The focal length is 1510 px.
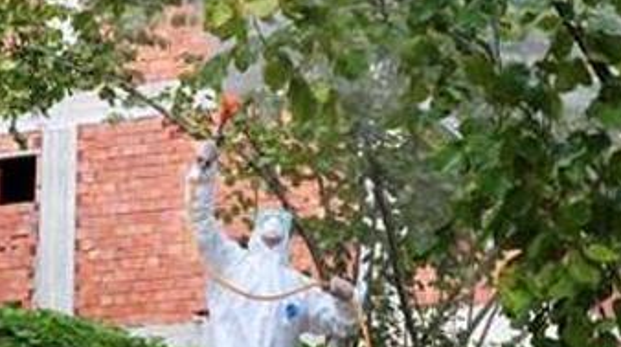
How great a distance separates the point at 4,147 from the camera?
13.3 m

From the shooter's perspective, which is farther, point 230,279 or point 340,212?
point 340,212

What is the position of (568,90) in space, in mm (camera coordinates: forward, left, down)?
(2867, -491, -157)

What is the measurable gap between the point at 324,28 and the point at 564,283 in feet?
2.20

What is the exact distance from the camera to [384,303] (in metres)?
7.86

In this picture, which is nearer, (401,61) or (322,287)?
(401,61)

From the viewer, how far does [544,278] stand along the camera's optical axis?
9.53ft

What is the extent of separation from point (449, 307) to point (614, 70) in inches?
202

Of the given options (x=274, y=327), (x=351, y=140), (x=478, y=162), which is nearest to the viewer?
(x=478, y=162)

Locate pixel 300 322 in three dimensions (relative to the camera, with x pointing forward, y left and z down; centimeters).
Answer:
(586, 4, 58)

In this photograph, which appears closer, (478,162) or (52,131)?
(478,162)

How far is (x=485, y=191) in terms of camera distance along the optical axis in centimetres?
291

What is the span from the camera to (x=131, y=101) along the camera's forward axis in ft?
25.4

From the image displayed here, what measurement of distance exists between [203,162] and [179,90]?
2507 mm

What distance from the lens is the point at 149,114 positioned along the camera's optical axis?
487 inches

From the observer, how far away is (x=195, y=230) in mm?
5740

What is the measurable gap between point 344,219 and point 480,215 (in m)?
4.61

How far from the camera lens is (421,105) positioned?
11.2 ft

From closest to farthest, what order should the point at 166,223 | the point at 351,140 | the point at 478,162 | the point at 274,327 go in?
the point at 478,162 → the point at 274,327 → the point at 351,140 → the point at 166,223

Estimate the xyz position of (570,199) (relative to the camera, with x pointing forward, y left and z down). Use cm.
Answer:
(292, -51, 5)

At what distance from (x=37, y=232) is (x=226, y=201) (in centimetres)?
483

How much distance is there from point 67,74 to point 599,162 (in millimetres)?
4860

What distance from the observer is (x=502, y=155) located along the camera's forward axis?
2.87 metres
